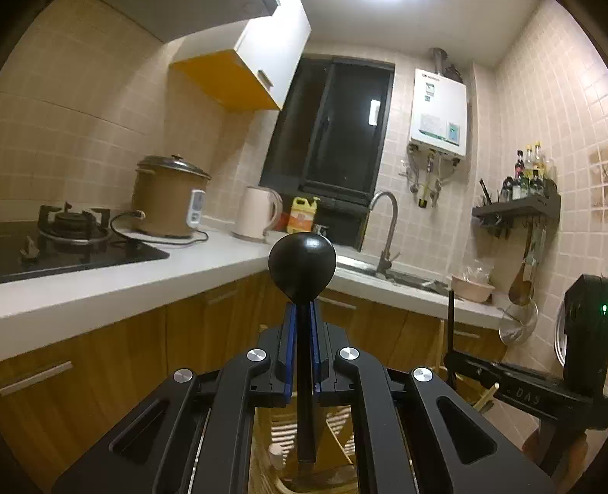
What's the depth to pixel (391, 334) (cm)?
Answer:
The camera is 72.3 centimeters from pixel (391, 334).
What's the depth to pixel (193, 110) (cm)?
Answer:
The camera is 91.5 centimeters from pixel (193, 110).
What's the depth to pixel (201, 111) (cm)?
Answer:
The camera is 97.0 centimeters from pixel (201, 111).
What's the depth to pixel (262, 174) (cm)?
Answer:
The camera is 146.3 centimeters from pixel (262, 174).
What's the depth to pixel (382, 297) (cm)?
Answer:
The camera is 71.7 centimeters from pixel (382, 297).
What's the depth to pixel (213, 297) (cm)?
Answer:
The camera is 53.5 centimeters from pixel (213, 297).
